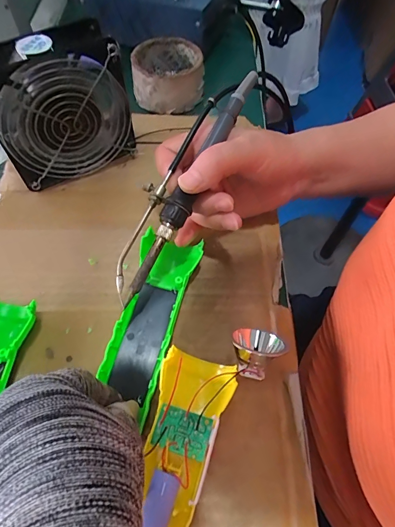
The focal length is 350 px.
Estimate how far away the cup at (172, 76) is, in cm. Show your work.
Edges: (167, 37), (167, 114)
Physical size parallel to the image plane: about 9.5 cm
Size in the image = 114 - 37 = 77 px
Depth = focal length * physical size / size in the image = 350 * 9.5 / 77 = 43.2 cm
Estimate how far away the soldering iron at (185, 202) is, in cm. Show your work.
Edges: (250, 71), (118, 294)
Physical size parallel to the image plane: about 19.7 cm
Size in the image = sqrt((250 - 118)^2 + (294 - 71)^2) = 259 px
Depth = focal length * physical size / size in the image = 350 * 19.7 / 259 = 26.6 cm
